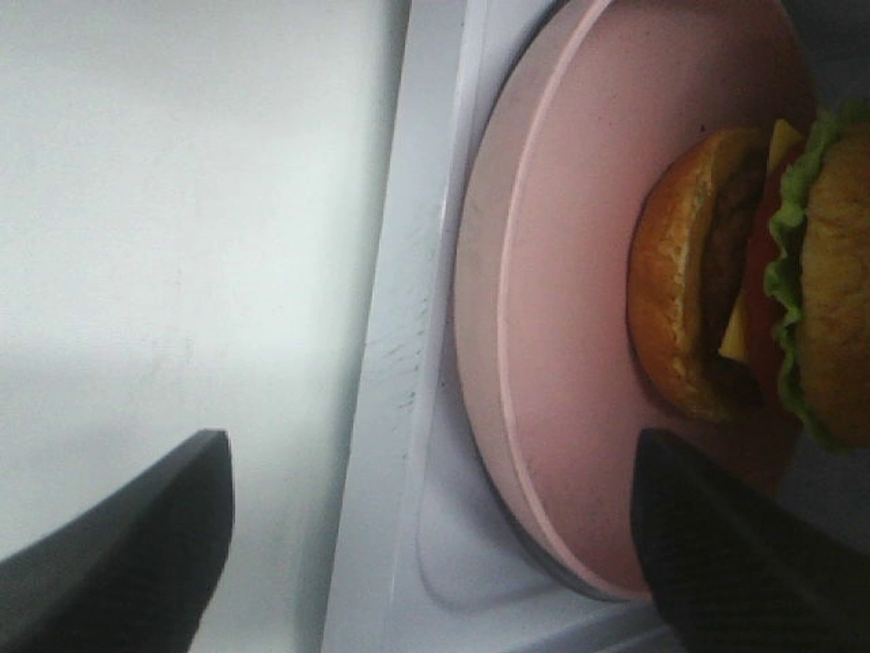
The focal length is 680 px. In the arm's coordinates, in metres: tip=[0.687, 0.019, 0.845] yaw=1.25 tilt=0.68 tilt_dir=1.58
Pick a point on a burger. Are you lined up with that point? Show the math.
Burger: pixel (751, 257)
Going straight down, the gripper lands at: (214, 360)
Error right in the image ≈ 0.143 m
Error up in the image ≈ 0.030 m
Image right, in the arm's axes = (cos(yaw), sin(yaw)) = (cos(1.25), sin(1.25)) = (0.315, 0.949)
Image up, in the arm's axes = (-sin(yaw), cos(yaw)) = (-0.949, 0.315)
Move = error right · image right + error up · image up = 0.143 · (0.315, 0.949) + 0.030 · (-0.949, 0.315) = (0.017, 0.145) m
New position = tip + move = (0.687, 0.019) + (0.017, 0.145) = (0.704, 0.164) m
Length of the move = √(0.017² + 0.145²) = 0.146 m
Lined up (within 0.02 m)? 0.146 ≥ 0.02, so no
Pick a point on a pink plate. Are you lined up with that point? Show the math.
Pink plate: pixel (623, 80)
Going straight down, the gripper lands at: (214, 360)
Error right in the image ≈ 0.136 m
Error up in the image ≈ 0.088 m
Image right, in the arm's axes = (cos(yaw), sin(yaw)) = (cos(1.25), sin(1.25)) = (0.315, 0.949)
Image up, in the arm's axes = (-sin(yaw), cos(yaw)) = (-0.949, 0.315)
Move = error right · image right + error up · image up = 0.136 · (0.315, 0.949) + 0.088 · (-0.949, 0.315) = (-0.041, 0.157) m
New position = tip + move = (0.687, 0.019) + (-0.041, 0.157) = (0.646, 0.176) m
Length of the move = √((-0.041)² + 0.157²) = 0.162 m
Lined up (within 0.02 m)? 0.162 ≥ 0.02, so no
